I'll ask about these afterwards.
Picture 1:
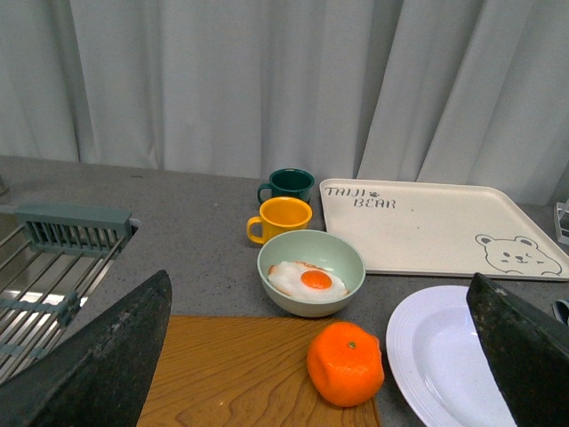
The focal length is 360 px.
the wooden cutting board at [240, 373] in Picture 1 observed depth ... 361 millimeters
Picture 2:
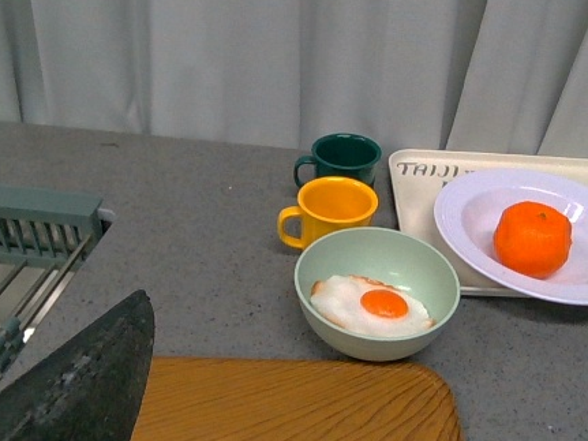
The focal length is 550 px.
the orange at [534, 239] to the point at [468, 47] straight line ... 275 millimeters
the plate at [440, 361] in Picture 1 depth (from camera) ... 396 millimeters
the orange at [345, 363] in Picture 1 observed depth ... 319 millimeters
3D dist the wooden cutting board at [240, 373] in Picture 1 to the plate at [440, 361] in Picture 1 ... 223 millimeters
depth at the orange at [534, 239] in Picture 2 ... 495 millimeters
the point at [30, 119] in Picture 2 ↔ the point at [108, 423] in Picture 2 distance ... 822 millimeters
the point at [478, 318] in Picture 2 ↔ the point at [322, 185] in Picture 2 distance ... 194 millimeters
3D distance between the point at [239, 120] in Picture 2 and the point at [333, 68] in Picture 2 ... 146 millimeters
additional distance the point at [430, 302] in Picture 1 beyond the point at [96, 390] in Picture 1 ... 370 millimeters
